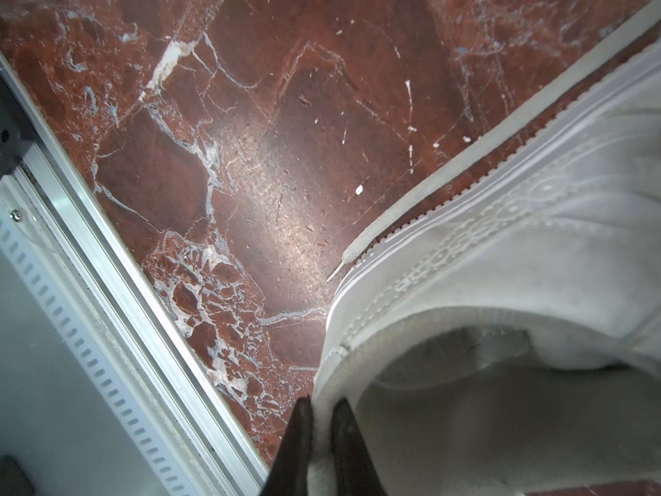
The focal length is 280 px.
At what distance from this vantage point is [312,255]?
181mm

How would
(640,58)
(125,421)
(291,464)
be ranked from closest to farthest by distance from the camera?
(291,464)
(640,58)
(125,421)

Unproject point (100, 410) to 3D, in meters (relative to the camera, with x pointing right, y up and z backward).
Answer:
(-0.234, -0.154, -0.272)

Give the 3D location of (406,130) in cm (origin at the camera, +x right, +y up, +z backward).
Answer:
(4.0, 5.8, -15.1)

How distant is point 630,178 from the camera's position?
0.080 metres

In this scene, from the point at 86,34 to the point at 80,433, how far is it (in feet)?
1.174

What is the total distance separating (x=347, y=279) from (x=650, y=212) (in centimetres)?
12.6

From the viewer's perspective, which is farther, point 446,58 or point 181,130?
point 181,130

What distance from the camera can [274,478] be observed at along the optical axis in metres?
0.061

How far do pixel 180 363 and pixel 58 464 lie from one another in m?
0.261

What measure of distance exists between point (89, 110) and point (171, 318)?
0.154 meters

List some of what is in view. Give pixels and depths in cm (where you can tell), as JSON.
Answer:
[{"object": "aluminium rail", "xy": [112, 266], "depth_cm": 22.3}, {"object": "flat off-white lace", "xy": [453, 170]}]

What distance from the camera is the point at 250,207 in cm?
18.3

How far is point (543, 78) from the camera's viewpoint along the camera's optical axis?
5.25 inches

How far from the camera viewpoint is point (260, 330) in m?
0.205

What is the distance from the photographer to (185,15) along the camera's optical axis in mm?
162

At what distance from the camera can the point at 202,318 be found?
0.215 metres

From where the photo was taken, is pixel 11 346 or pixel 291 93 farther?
pixel 11 346
